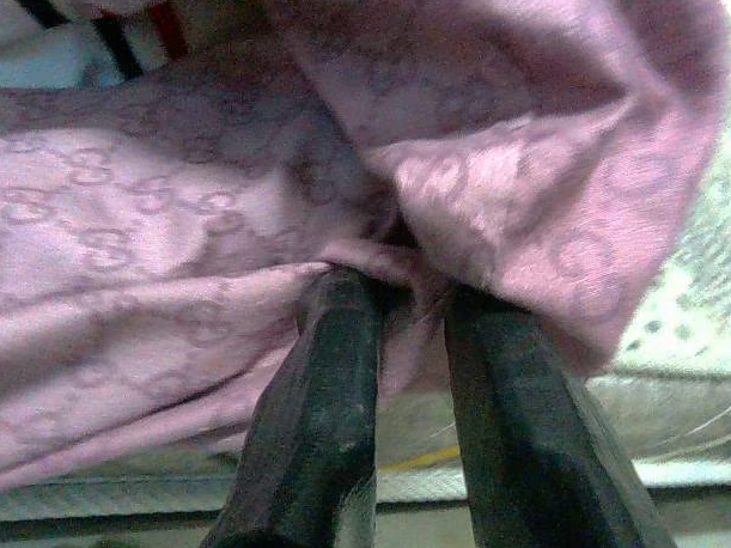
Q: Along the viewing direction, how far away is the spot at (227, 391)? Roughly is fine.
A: Estimated at 11 centimetres.
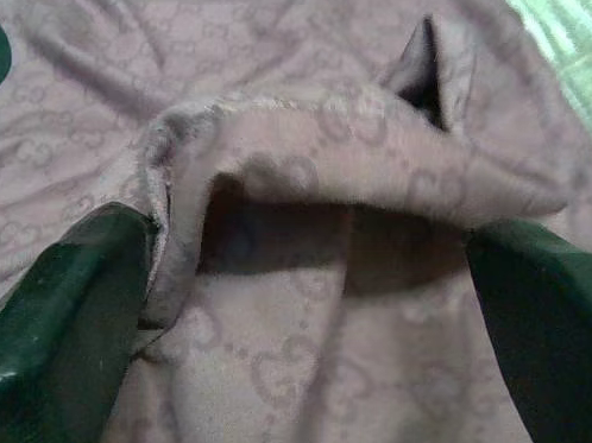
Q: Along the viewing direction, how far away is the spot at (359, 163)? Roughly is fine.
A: Estimated at 9 centimetres.
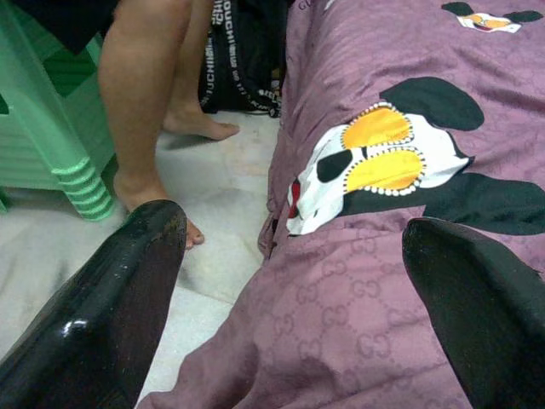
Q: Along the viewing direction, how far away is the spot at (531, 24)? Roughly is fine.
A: Estimated at 53 centimetres.
